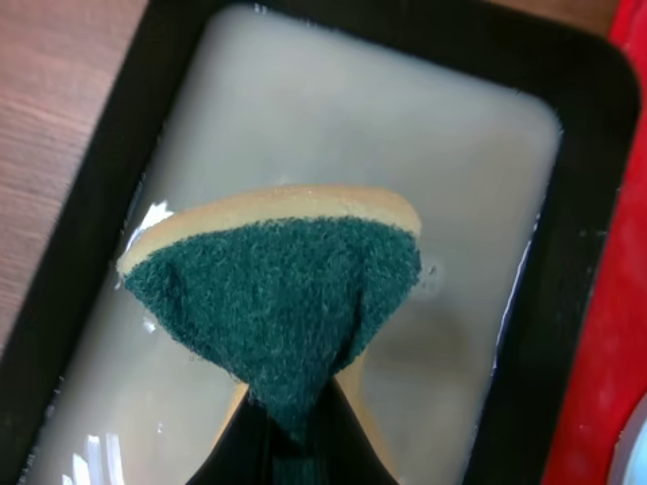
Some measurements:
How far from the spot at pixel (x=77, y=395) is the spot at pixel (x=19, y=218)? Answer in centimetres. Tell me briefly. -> distance from the spot at pixel (x=19, y=218) to the spot at pixel (x=77, y=395) is roughly 8.3 centimetres
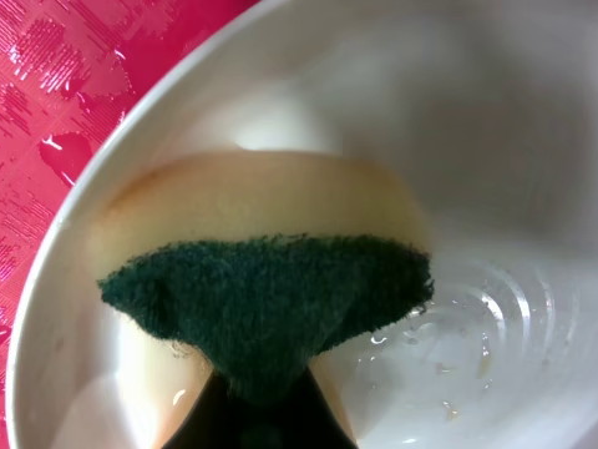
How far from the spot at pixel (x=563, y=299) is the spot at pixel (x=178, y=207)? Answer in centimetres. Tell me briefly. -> distance from the spot at pixel (x=178, y=207) to the spot at pixel (x=563, y=299) is roughly 9.9 centimetres
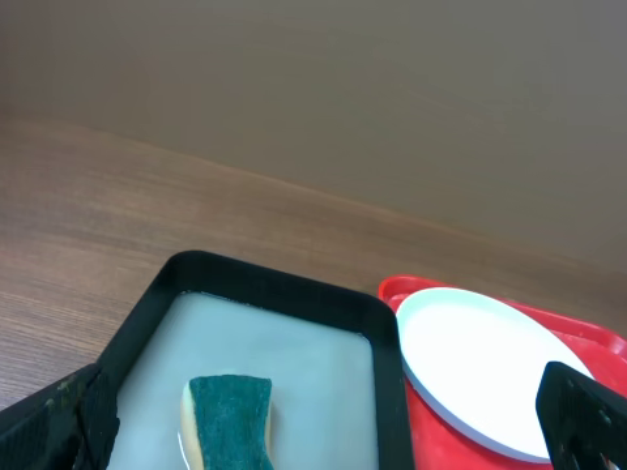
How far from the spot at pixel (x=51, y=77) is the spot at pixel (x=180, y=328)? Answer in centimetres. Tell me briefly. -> distance from the spot at pixel (x=180, y=328) to the spot at pixel (x=51, y=77) is roughly 46.2 centimetres
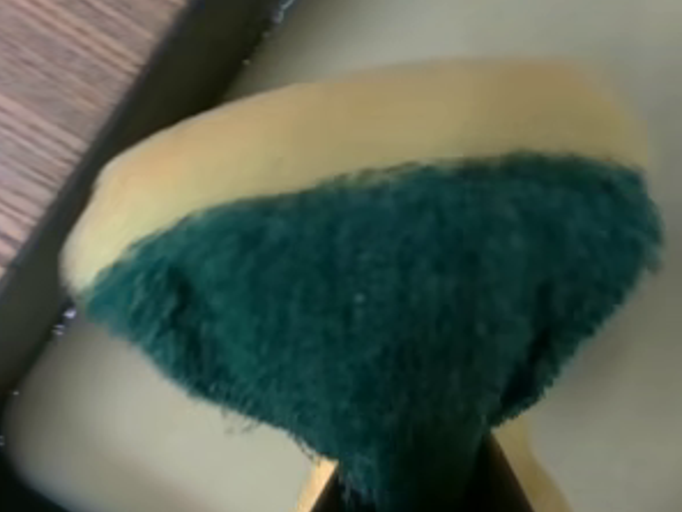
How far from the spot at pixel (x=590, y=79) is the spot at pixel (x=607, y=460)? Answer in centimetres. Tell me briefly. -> distance from the spot at pixel (x=607, y=460) to the spot at pixel (x=590, y=79) is roughly 8.9 centimetres
